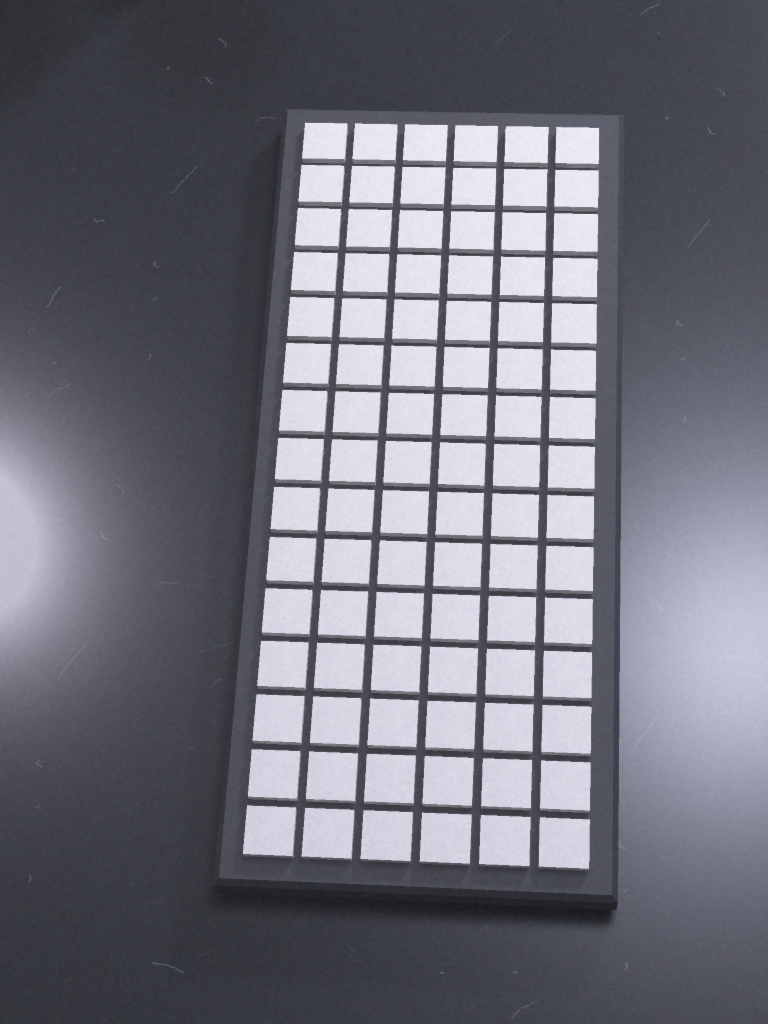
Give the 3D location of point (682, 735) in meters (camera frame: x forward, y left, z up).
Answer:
(0.663, -0.100, -0.075)

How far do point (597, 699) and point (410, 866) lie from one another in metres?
0.083

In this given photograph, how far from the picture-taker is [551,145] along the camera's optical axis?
2.442 feet

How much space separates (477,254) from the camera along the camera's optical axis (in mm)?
727

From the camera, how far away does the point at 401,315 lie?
2.344 ft

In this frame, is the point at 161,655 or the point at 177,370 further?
the point at 177,370

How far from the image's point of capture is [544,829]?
2.084 ft

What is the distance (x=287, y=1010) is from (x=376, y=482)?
182 mm

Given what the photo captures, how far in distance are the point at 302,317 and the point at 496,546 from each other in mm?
114

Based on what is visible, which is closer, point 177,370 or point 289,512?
point 289,512

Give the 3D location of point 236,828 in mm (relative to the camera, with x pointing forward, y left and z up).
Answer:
(643, 48, -103)

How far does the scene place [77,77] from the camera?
78.5cm

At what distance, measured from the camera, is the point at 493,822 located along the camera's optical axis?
63.7cm

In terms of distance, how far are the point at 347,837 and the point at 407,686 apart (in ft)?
0.179

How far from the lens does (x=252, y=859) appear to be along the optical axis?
2.096 ft

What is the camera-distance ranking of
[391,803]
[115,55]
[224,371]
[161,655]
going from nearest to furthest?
[391,803], [161,655], [224,371], [115,55]

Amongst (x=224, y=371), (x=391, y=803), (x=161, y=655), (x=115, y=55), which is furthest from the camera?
(x=115, y=55)

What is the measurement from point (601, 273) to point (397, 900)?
0.239 metres

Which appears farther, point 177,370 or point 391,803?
point 177,370

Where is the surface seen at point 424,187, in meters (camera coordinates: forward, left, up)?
(0.736, -0.015, 0.121)

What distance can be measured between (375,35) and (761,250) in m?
0.178

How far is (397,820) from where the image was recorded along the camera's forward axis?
2.096 ft

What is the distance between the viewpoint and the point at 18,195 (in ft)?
2.505
